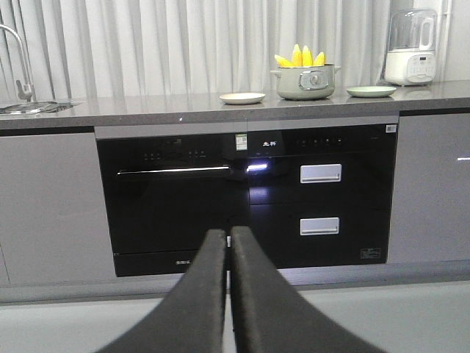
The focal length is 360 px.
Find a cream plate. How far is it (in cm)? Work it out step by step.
Location: (242, 97)
Edge pixels: (220, 98), (264, 98)
Span in the image = 264 - 220 = 44 px
True span ~ 17.9 cm
Distance from the camera = focal length * true span / span in the image = 360 * 17.9 / 44 = 146.5 cm
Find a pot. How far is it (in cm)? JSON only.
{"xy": [307, 82], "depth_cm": 145.0}
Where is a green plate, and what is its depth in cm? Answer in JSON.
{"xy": [371, 91], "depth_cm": 147.0}
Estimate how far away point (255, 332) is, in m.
0.06
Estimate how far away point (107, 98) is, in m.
1.93
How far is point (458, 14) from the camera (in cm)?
188.8
